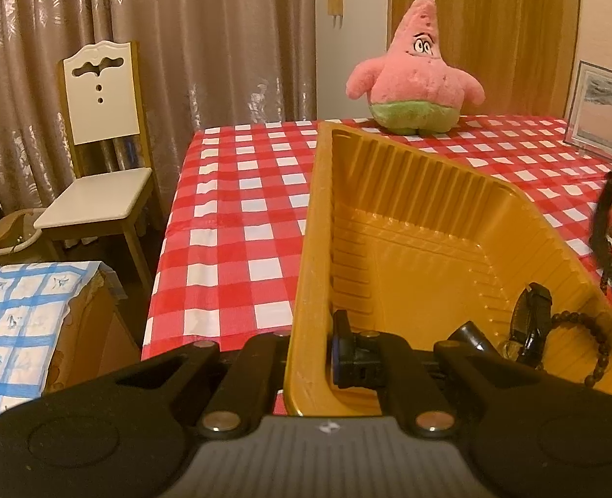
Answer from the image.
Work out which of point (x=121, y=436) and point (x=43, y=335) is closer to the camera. The closer one is point (x=121, y=436).
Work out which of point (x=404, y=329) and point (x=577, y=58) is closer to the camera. The closer one is point (x=404, y=329).
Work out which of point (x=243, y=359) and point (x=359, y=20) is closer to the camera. The closer one is point (x=243, y=359).
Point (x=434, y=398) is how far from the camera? Approximately 6.6 centimeters.
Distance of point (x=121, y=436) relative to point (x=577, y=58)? Close to 101.9 centimeters.
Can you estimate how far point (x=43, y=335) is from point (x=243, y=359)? They're about 71.9 centimeters apart.
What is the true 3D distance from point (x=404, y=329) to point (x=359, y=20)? Approximately 75.8 centimeters.
